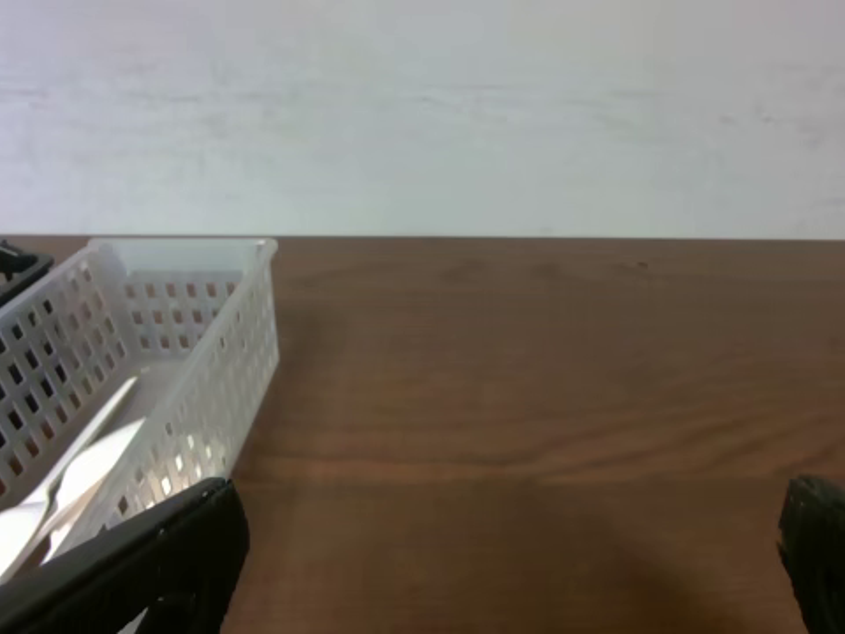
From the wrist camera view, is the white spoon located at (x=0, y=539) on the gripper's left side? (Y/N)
Y
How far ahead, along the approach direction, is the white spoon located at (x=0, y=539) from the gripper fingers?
Around 12.4 centimetres forward.
